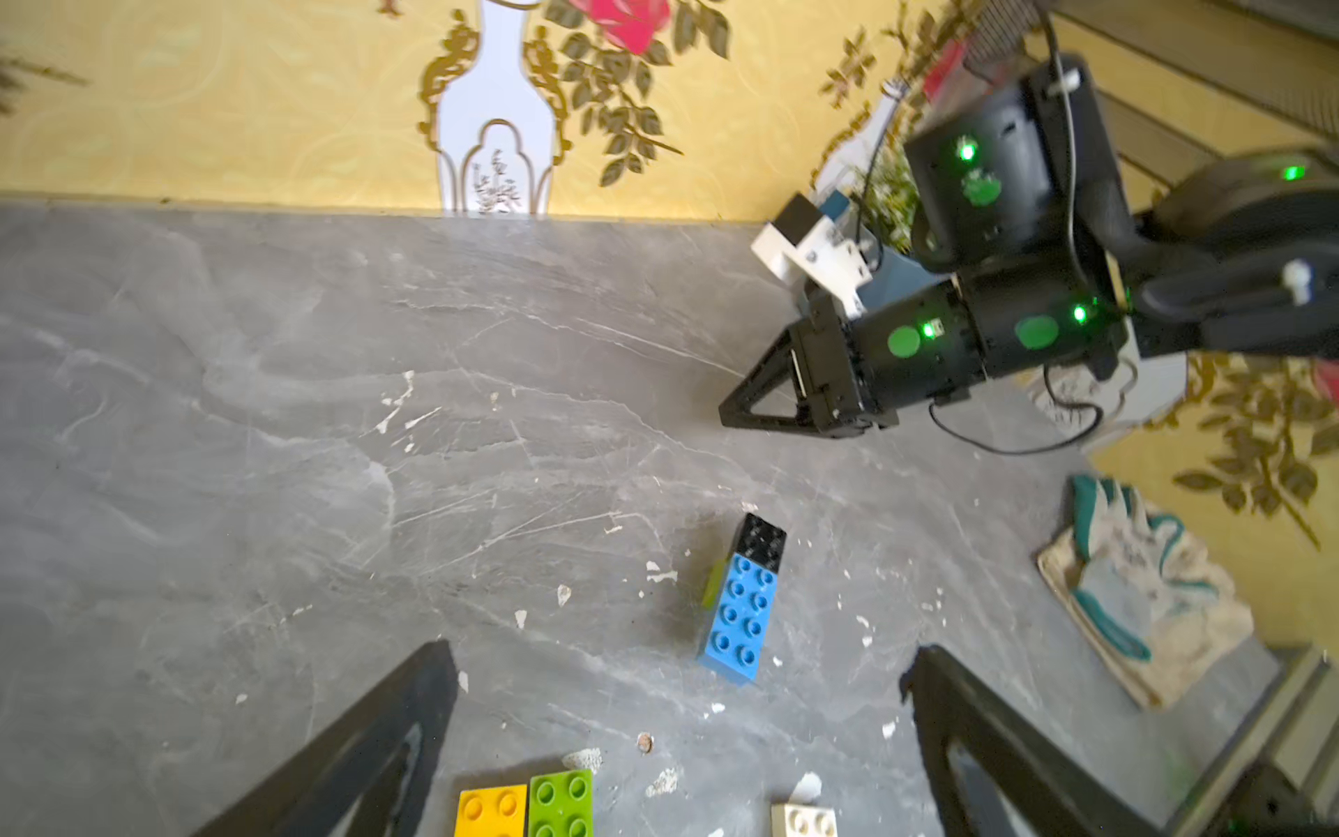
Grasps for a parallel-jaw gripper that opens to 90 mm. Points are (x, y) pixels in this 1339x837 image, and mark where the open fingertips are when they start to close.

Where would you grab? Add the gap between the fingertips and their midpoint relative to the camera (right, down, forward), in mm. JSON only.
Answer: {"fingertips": [[697, 584], [770, 623]], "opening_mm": 54, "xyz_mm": [41, 123, 312]}

